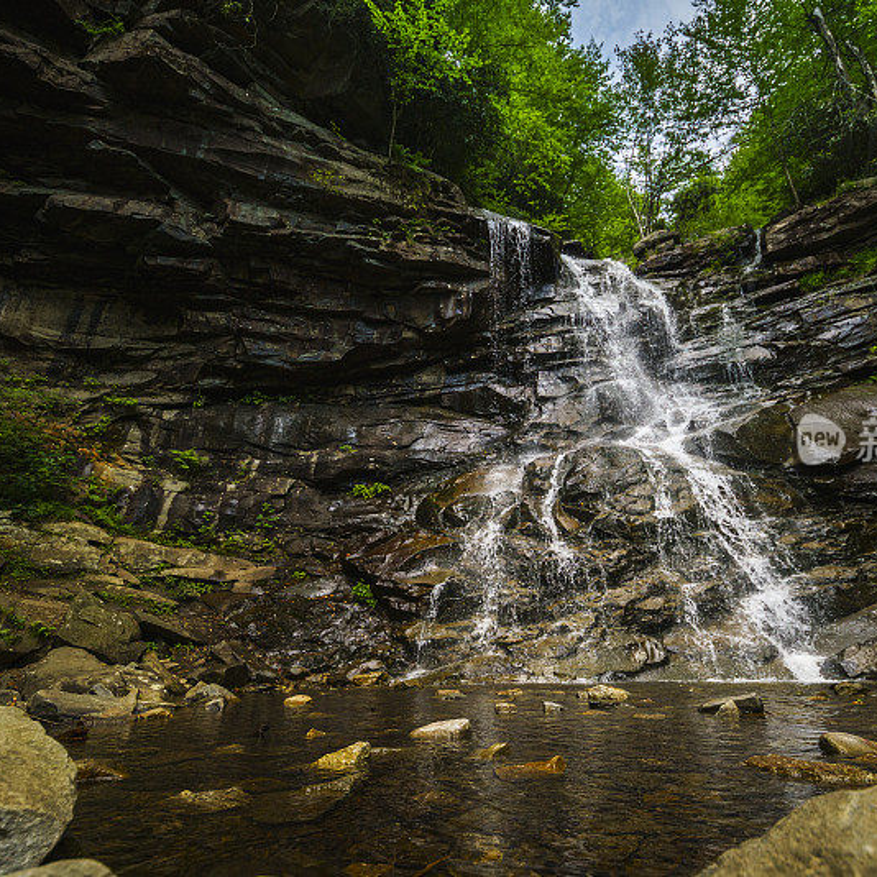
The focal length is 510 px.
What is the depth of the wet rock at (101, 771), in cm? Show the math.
Opposite edges: (76, 777), (126, 775)
True span ~ 31.6 cm
Span in the image = sqrt((126 - 76)**2 + (777 - 775)**2) = 50 px
Depth = focal length * true span / span in the image = 510 * 31.6 / 50 = 322.3 cm
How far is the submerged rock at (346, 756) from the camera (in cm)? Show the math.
Opposite edges: (315, 768), (371, 745)
True span ~ 39.8 cm
Span in the image = sqrt((371 - 315)**2 + (768 - 745)**2) = 61 px
Depth = focal length * true span / span in the image = 510 * 39.8 / 61 = 332.8 cm
